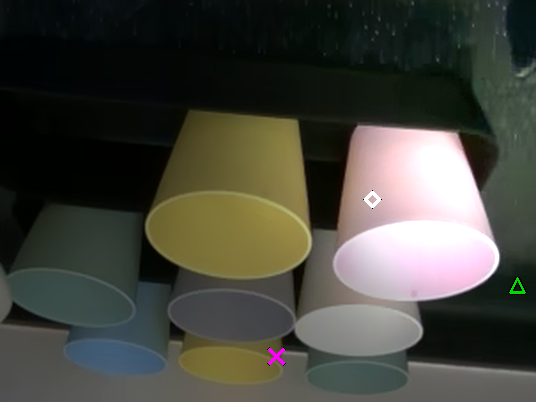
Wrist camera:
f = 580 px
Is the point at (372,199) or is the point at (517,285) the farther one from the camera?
the point at (517,285)
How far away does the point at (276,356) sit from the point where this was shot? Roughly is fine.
It's about 406 millimeters away.
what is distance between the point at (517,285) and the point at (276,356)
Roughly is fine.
Just about 209 millimeters.
